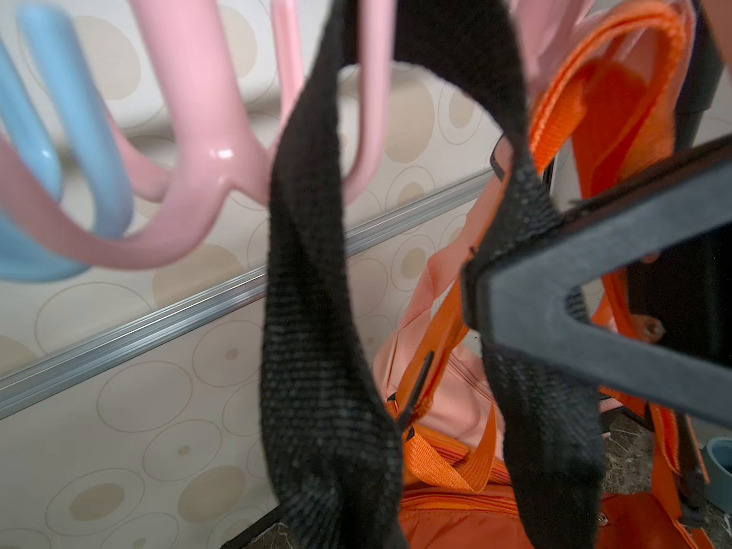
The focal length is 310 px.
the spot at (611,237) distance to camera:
5.8 cm
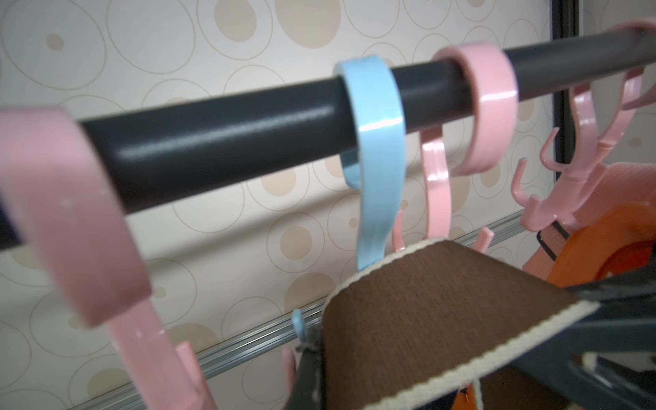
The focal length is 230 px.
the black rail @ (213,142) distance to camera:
5.0 cm
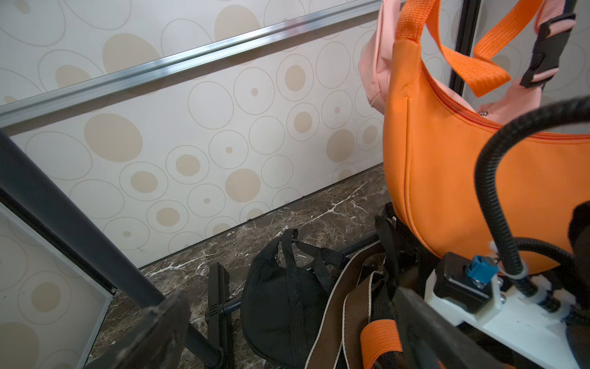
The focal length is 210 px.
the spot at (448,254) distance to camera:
18.9 cm
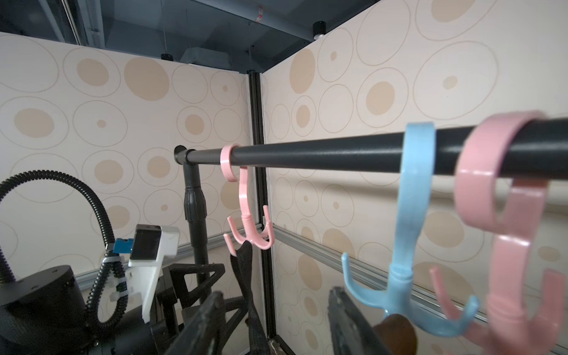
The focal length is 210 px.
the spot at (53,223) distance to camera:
45.9 cm
